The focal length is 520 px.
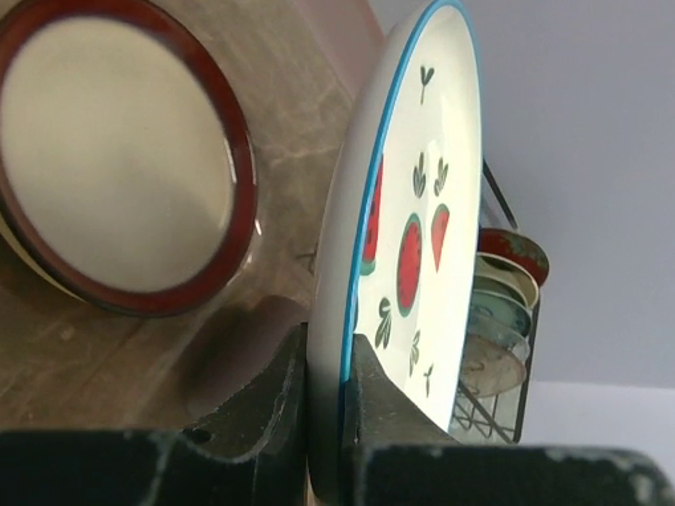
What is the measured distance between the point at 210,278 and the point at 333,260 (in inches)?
11.05

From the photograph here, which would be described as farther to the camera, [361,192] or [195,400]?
[195,400]

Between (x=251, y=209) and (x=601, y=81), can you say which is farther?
(x=601, y=81)

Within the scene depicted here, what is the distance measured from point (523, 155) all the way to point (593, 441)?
64.0cm

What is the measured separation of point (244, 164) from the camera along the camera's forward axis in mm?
417

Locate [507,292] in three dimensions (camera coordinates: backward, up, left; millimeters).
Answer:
(-626, -48, -208)

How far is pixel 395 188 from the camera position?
0.587 feet

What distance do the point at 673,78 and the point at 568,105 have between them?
0.094 meters

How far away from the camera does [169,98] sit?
1.189ft

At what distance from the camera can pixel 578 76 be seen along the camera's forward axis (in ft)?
1.662

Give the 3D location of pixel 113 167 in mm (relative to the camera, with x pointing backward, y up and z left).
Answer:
(-322, 52, 136)

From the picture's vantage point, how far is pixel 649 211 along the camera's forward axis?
61.2 cm

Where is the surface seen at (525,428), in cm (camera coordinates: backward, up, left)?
(-103.2, -36.0, -38.6)

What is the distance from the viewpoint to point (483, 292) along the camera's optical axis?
614 millimetres

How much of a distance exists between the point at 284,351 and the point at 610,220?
0.638 metres

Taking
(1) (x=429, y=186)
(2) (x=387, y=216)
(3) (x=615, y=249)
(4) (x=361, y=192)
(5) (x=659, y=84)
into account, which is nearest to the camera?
(4) (x=361, y=192)

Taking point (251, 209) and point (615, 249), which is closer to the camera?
point (251, 209)

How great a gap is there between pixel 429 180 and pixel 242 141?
0.229 meters

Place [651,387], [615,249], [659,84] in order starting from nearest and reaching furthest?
[659,84] < [615,249] < [651,387]

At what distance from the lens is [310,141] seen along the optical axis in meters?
0.545

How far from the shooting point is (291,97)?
1.721 ft

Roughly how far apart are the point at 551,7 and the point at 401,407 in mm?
485

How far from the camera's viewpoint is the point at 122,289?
0.316 m
